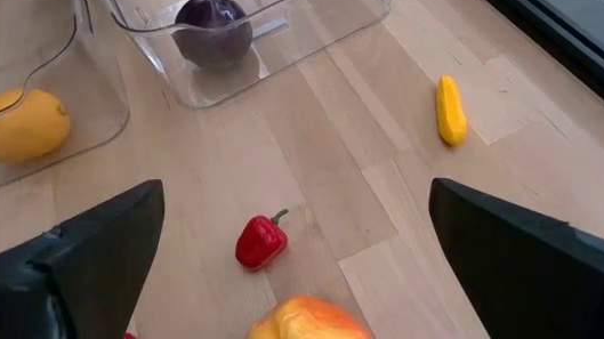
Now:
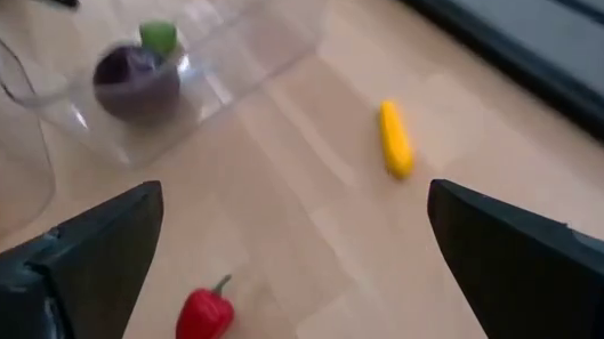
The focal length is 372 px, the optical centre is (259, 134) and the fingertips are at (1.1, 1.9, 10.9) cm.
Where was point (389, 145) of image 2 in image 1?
[444, 117]
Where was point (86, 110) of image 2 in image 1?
[164, 50]
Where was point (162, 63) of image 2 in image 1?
[239, 16]
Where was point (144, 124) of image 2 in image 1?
[214, 71]
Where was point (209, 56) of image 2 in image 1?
[280, 16]
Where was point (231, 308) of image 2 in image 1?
[285, 237]
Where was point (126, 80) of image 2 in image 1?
[206, 27]
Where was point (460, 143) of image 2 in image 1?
[512, 123]
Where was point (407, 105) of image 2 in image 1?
[465, 83]
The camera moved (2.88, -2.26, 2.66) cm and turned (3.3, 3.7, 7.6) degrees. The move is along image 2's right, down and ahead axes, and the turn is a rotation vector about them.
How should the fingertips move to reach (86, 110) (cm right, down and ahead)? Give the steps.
Match in image 1: (164, 50)
Lens distortion: small
With the camera's turn undone = (164, 50) rotated by (-3.3, -3.7, -7.6) degrees = (130, 86)
Shift in x = 130 - 86 = 44 px
Pixels from centre = 130 - 259 = -129 px
Depth = (focal length * move right - pixels from centre * move ahead) / shift = (372 * 2.88 - (-129) * 2.66) / 44 = (1071.36 - (-343.14)) / 44 = 1414.5 / 44 = 32.1 cm
Right of the camera = (x - centre x) * depth / focal length = (86 - 259) * 32.1 / 372 = -14.9 cm
Down from the camera = (y - centre y) * depth / focal length = (110 - 134) * 32.1 / 372 = -2.1 cm
Offset = (right, down, depth) - fingertips = (-14.9, -2.1, 32.1) - (1.1, 1.9, 10.9) = (-16.0, -4.0, 21.2) cm
Between the fingers? no
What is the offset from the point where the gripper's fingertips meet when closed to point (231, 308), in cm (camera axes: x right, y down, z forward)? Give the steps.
Match in image 1: (285, 237)
Lens distortion: small
With the camera's turn undone = (285, 237) rotated by (-3.3, -3.7, -7.6) degrees = (276, 257)
Shift in y = 257 - 308 = -51 px
Pixels from centre = 257 - 134 = 123 px
Depth = (focal length * move down - pixels from centre * move ahead) / shift = (372 * (-2.26) - 123 * 2.66) / (-51) = (-840.72 - 327.18) / (-51) = -1167.9 / (-51) = 22.9 cm
Right of the camera = (x - centre x) * depth / focal length = (231 - 259) * 22.9 / 372 = -1.7 cm
Down from the camera = (y - centre y) * depth / focal length = (308 - 134) * 22.9 / 372 = 10.7 cm
Offset = (right, down, depth) - fingertips = (-1.7, 10.7, 22.9) - (1.1, 1.9, 10.9) = (-2.8, 8.8, 12.0) cm
Between the fingers? no
